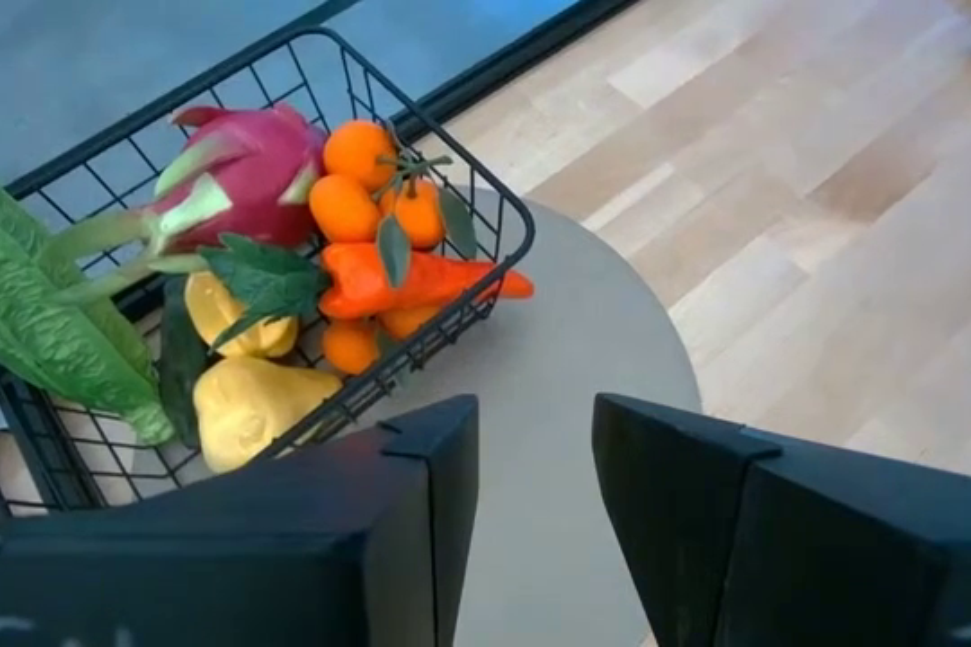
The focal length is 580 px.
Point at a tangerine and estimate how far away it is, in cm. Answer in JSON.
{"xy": [360, 144], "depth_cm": 33.4}
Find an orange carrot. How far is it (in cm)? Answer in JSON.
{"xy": [360, 295], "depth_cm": 30.2}
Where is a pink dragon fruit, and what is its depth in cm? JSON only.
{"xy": [232, 187], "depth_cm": 31.1}
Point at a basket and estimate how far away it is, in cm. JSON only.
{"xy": [62, 464], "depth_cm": 37.6}
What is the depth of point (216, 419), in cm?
32.7
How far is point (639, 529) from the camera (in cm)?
8.8
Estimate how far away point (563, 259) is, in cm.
43.4
